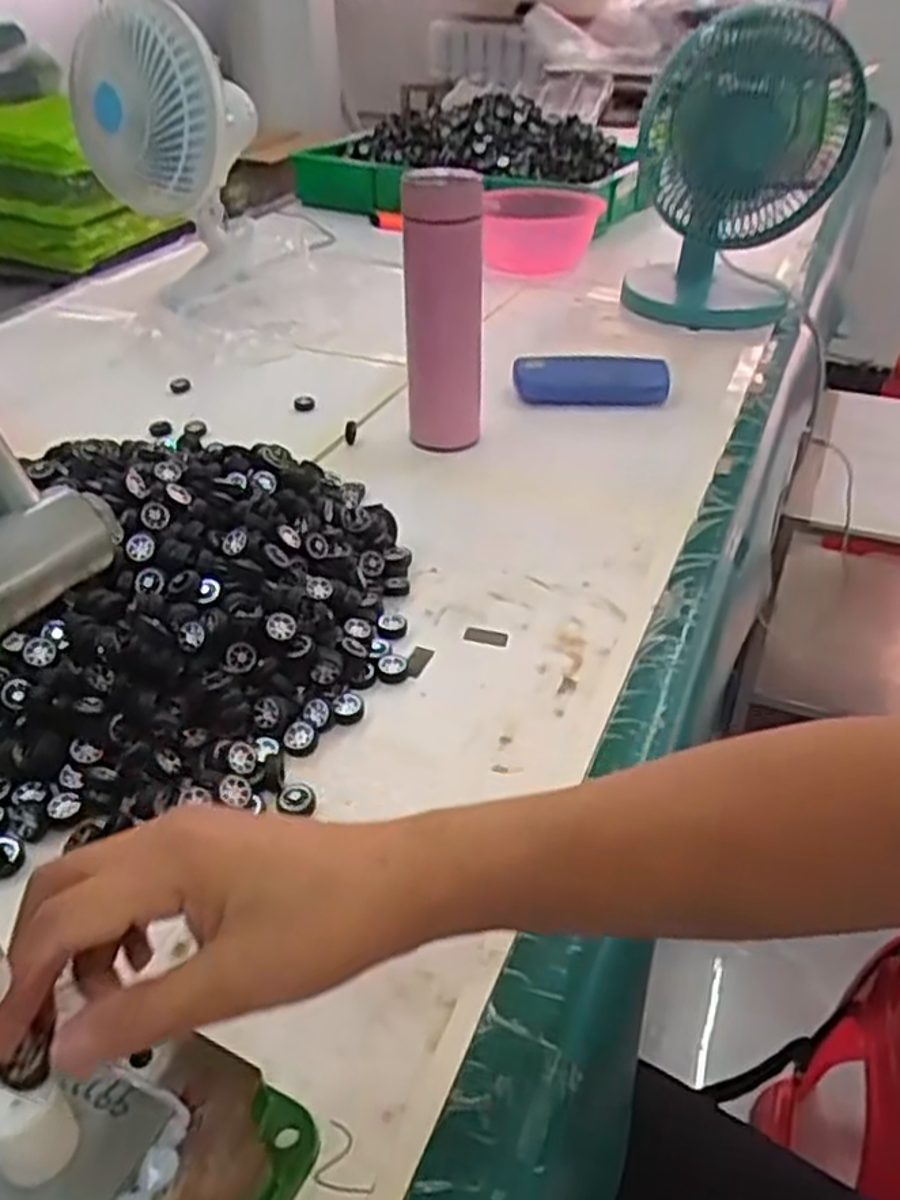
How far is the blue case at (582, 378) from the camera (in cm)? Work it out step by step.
Edge pixels: (513, 381), (670, 381)
Actual size ~ 15.2 cm
Size in pixels = 670 - 513 = 157 px
Focal length ~ 920 px
Distance from the camera = focal length * actual size / size in pixels = 920 * 15.2 / 157 = 89.1 cm
